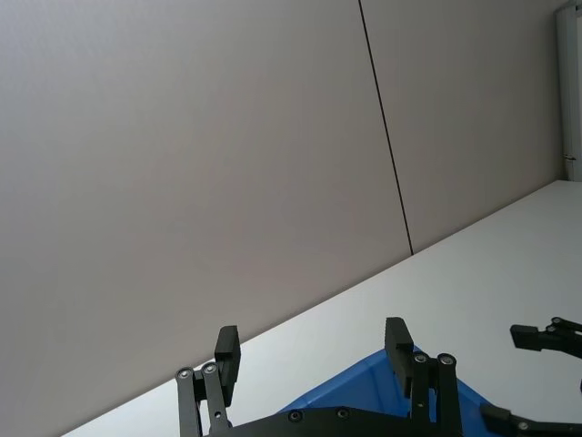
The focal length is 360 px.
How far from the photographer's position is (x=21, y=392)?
45.6 centimetres

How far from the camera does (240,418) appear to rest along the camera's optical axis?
0.43 metres

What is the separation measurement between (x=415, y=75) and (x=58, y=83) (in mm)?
535

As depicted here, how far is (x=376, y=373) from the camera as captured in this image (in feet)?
1.19

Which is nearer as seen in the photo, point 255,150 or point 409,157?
point 255,150

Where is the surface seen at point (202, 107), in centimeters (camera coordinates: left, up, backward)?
(12.4, 14.5, -49.3)

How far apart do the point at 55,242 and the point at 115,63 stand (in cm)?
23.7

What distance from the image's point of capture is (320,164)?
0.58 m

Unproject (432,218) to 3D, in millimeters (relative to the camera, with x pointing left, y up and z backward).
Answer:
(-271, -11, -693)

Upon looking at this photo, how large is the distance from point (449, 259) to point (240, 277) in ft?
1.18

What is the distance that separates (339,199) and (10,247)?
0.46 meters

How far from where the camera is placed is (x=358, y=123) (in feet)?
1.95

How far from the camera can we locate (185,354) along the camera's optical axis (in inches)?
21.14

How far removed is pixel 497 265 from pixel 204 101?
51.6 cm

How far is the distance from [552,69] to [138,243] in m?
0.87

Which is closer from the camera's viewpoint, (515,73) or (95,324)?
(95,324)

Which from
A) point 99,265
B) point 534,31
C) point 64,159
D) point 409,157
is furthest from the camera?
point 534,31

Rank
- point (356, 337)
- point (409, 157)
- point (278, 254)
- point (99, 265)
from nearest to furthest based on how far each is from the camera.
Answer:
point (99, 265) < point (356, 337) < point (278, 254) < point (409, 157)

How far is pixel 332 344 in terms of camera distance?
50.4 cm

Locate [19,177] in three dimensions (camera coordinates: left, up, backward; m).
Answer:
(0.325, 0.043, -0.422)

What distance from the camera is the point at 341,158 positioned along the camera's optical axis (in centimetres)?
59.1

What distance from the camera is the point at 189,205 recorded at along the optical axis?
506 millimetres

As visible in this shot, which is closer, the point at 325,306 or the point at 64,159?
the point at 64,159
